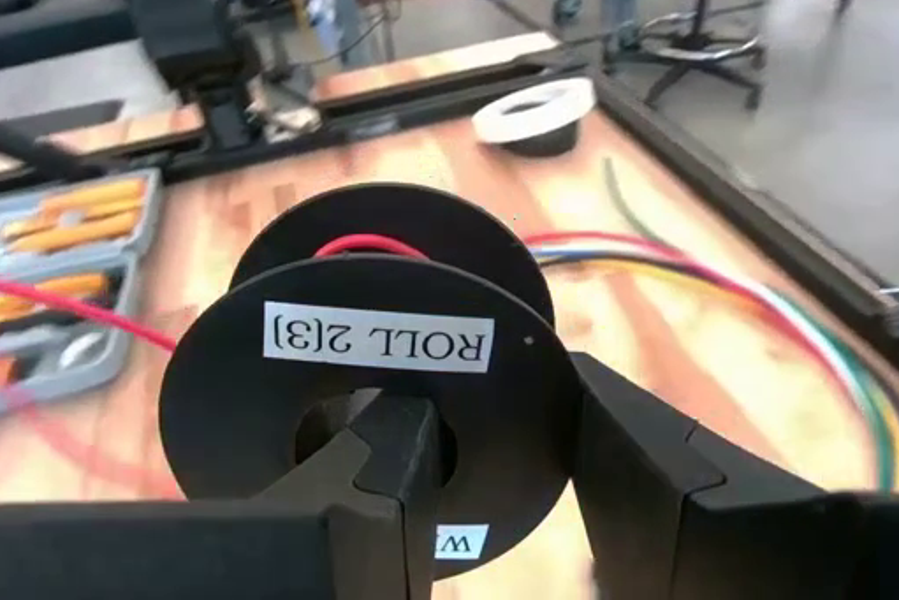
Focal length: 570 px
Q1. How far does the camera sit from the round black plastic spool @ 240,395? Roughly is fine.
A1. 0.09 metres

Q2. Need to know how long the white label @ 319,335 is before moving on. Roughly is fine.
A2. 0.03 metres

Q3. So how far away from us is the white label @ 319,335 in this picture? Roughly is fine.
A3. 0.08 metres

